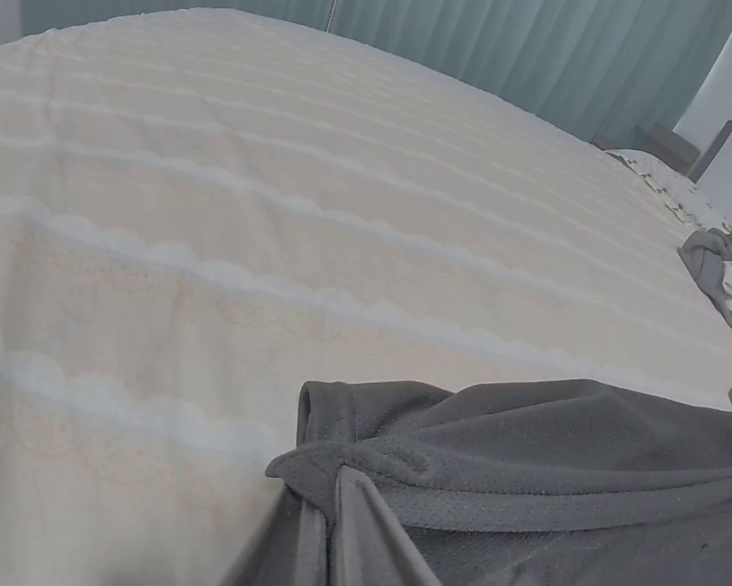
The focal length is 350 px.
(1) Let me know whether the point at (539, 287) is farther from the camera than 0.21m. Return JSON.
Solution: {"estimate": true}
